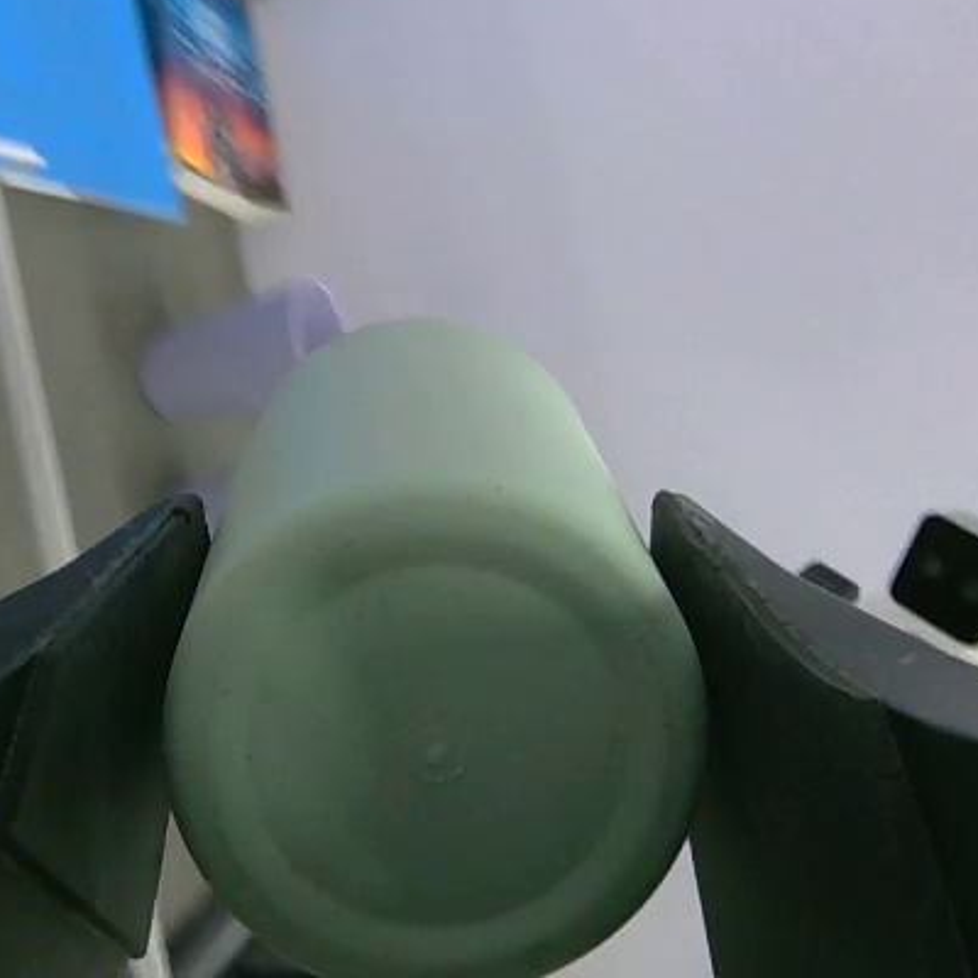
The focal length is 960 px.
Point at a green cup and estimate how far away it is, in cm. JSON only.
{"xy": [438, 715], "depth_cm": 9.6}
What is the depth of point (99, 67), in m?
0.657
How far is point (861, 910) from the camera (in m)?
0.070
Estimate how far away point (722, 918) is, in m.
0.102
